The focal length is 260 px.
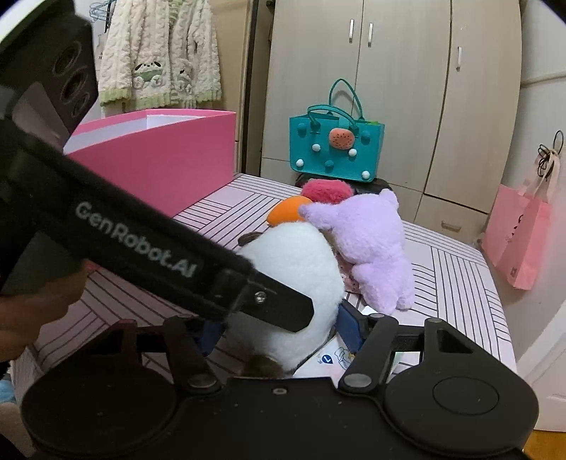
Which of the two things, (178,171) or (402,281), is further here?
(178,171)

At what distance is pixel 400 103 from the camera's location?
80.8 cm

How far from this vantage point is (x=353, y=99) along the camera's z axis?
0.861 m

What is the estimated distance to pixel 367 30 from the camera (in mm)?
697

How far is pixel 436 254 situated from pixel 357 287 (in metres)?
0.154

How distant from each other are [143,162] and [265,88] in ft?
3.093

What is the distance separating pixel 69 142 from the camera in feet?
0.908

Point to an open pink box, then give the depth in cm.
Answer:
(159,151), 23.6 cm

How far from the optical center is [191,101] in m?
0.977

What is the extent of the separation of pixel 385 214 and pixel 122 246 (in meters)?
0.196

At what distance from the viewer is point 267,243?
143mm

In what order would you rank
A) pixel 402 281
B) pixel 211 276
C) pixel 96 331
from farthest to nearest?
pixel 402 281 → pixel 96 331 → pixel 211 276

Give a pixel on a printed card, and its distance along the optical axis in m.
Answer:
(336, 357), 0.137 m

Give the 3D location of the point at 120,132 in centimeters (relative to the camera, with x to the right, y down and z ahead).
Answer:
(-27.2, -19.5, 36.5)

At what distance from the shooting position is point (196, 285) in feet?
0.216

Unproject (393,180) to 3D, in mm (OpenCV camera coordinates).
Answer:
(465, -265, 974)

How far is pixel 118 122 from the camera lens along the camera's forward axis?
0.352m

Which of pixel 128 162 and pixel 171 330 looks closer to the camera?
pixel 171 330

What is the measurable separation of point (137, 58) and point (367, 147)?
888mm
